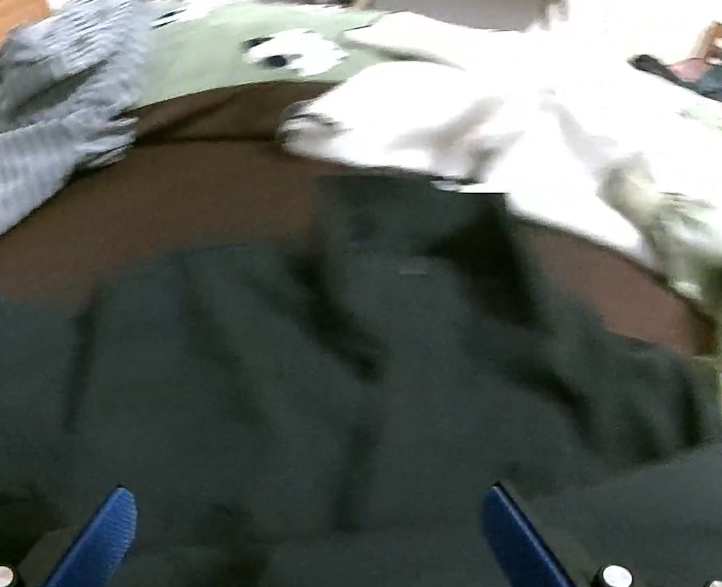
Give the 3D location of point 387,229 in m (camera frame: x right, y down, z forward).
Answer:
(0.022, -0.052, 0.348)

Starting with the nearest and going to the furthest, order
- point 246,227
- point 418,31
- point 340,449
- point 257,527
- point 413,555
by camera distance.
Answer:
point 413,555 → point 257,527 → point 340,449 → point 246,227 → point 418,31

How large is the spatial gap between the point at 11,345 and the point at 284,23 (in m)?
0.514

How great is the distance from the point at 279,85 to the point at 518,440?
439 millimetres

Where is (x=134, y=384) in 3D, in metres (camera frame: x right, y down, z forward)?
(-0.146, 0.056, 0.246)

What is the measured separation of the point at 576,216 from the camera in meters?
0.408

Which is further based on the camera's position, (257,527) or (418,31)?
(418,31)

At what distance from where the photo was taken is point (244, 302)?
28.9cm

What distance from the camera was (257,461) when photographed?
22.2cm

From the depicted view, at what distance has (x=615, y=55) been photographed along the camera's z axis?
15.78 inches

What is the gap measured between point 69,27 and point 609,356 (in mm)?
757

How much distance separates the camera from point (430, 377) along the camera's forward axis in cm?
26.7

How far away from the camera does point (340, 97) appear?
433 mm

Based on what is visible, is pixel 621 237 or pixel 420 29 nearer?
pixel 621 237

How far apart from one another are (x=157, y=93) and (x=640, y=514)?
0.643 metres

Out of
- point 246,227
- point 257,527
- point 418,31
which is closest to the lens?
point 257,527

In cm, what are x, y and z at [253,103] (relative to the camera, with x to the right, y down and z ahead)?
(-12.1, -23.4, 47.6)

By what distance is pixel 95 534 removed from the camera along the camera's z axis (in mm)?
71

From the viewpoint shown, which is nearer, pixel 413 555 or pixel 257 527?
pixel 413 555

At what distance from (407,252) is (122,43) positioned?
0.470 m

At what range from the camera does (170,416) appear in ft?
0.776

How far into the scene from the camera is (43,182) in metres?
0.408

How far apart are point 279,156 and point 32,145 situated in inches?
12.20
